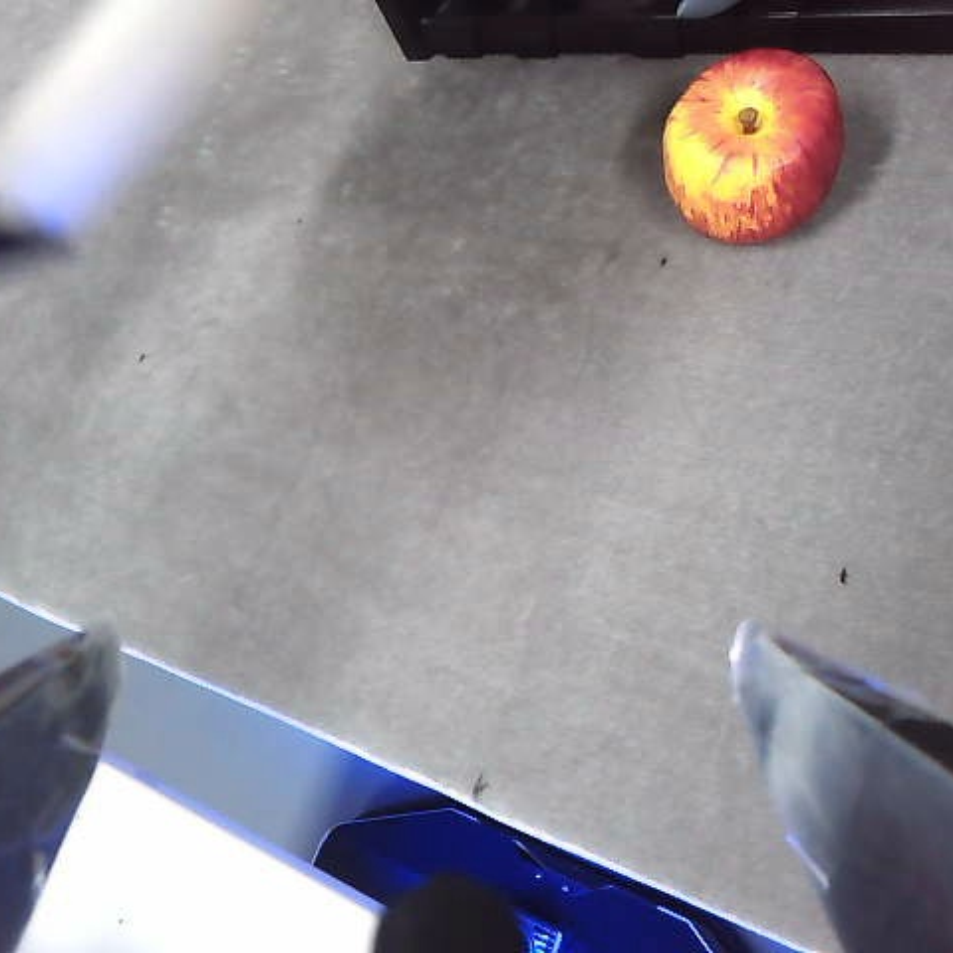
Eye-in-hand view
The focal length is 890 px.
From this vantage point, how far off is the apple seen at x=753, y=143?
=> 34.7cm.
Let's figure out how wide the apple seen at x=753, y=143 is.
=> 6.9cm.
